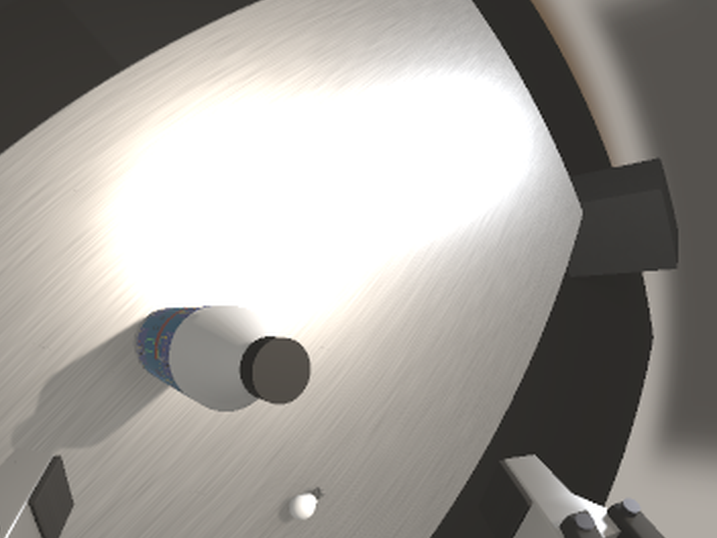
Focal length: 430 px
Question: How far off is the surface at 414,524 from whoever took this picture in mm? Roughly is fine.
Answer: 511 mm

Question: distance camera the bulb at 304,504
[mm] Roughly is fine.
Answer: 377 mm

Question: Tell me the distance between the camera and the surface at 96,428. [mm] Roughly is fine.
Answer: 281 mm

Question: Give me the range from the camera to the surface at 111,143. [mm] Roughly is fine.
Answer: 311 mm

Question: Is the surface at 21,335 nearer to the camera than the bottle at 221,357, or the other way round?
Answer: the bottle at 221,357

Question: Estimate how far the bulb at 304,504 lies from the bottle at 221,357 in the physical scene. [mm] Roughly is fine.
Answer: 262 mm

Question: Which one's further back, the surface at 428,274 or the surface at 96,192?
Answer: the surface at 428,274

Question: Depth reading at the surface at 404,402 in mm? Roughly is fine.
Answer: 503 mm

